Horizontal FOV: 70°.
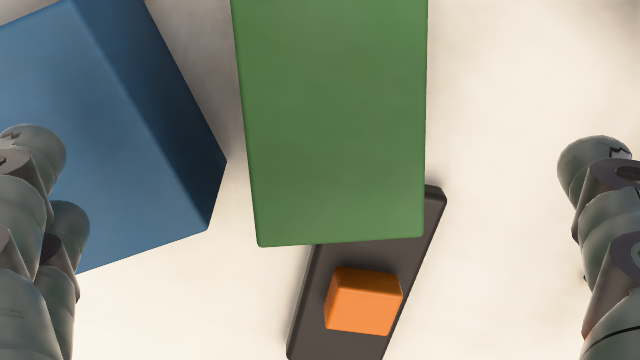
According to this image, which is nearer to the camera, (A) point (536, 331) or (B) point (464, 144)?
(B) point (464, 144)

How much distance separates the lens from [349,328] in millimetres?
242

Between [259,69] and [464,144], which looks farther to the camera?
[464,144]

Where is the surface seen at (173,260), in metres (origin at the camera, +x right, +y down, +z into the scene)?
(-0.082, 0.045, 0.256)

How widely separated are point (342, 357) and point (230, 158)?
0.141 m

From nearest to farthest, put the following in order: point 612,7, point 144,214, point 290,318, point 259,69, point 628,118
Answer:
point 259,69
point 144,214
point 612,7
point 628,118
point 290,318

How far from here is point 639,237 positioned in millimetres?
83

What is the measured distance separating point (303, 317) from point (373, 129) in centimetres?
14.8

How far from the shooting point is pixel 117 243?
17.7 centimetres

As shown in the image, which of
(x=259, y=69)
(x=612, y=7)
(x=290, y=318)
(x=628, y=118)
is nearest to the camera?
(x=259, y=69)

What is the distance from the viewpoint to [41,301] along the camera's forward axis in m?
0.069

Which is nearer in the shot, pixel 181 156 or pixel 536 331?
pixel 181 156

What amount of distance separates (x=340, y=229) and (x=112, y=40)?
0.099 meters

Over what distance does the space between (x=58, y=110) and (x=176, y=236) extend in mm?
60

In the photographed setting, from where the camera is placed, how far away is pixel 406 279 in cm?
25.2

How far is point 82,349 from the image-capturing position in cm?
28.6

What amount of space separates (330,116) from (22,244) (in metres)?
0.094

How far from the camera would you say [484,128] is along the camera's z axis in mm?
227

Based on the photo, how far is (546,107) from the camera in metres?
0.223

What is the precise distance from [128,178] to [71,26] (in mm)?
53

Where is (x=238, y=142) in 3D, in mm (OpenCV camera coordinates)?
(-40, -18, 224)

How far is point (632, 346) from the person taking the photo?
0.208ft

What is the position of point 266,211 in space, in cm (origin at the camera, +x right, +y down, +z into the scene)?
(-1.8, 1.1, 15.8)
